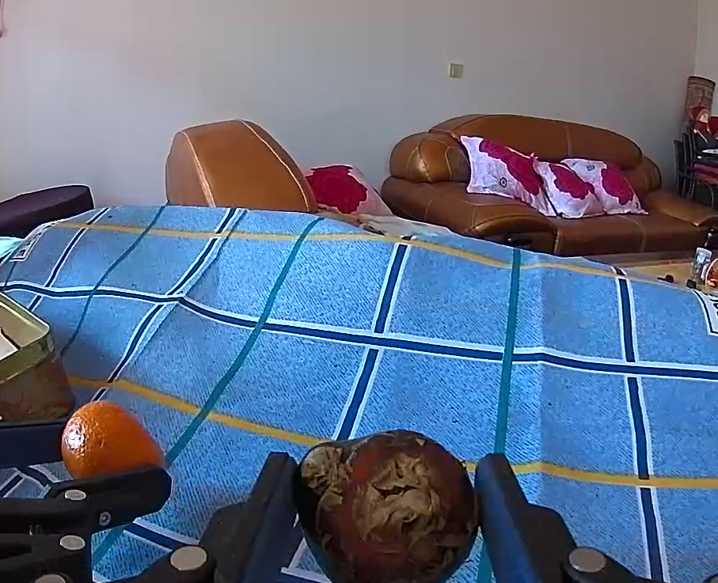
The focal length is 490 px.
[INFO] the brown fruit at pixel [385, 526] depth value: 0.09 metres
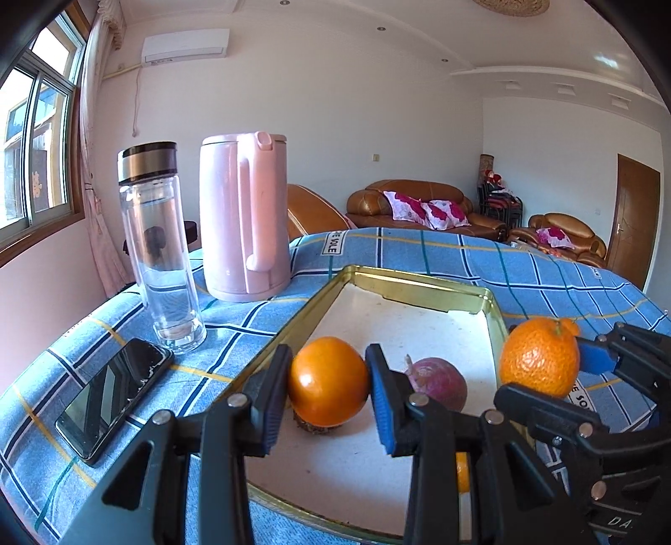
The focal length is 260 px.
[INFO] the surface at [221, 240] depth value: 0.31 metres
